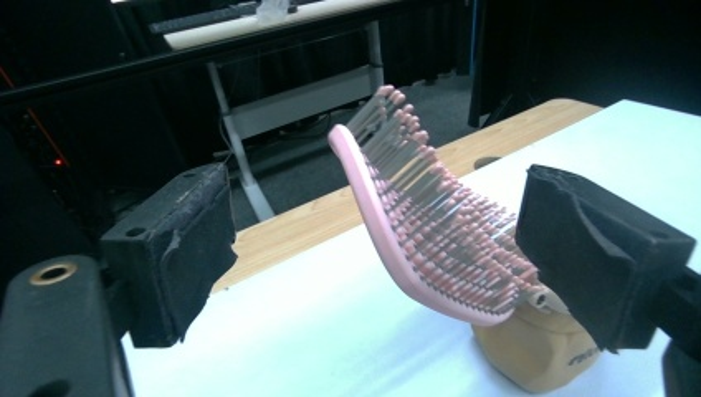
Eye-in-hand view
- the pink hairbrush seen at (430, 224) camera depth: 10 cm
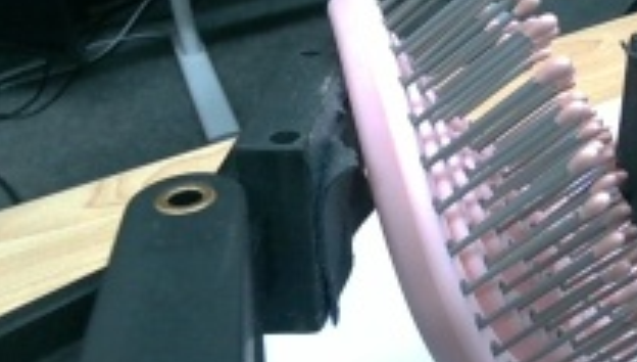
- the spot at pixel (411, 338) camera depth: 27 cm
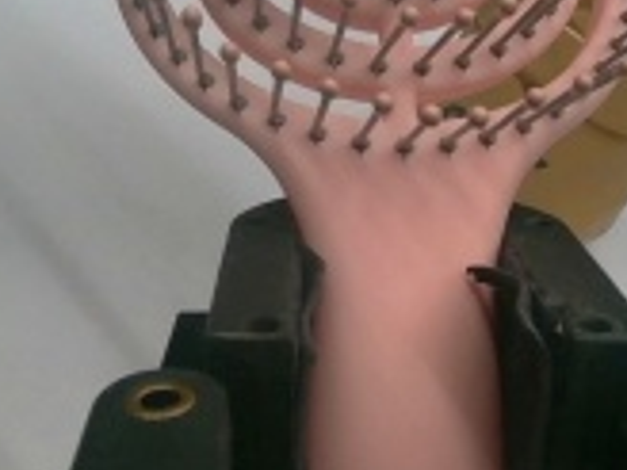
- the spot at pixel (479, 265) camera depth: 9 cm
